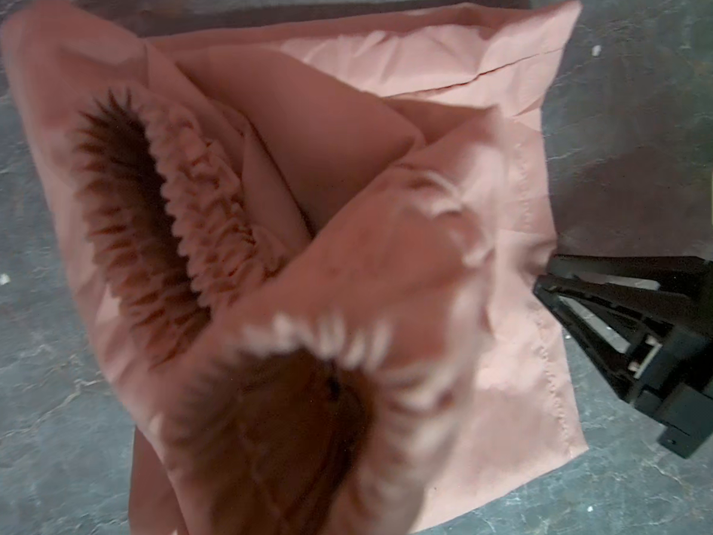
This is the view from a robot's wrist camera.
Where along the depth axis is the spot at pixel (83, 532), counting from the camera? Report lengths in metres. Approximately 0.257 m
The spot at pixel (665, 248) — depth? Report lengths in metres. Approximately 0.350 m
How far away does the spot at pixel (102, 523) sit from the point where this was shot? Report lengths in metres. Approximately 0.259 m
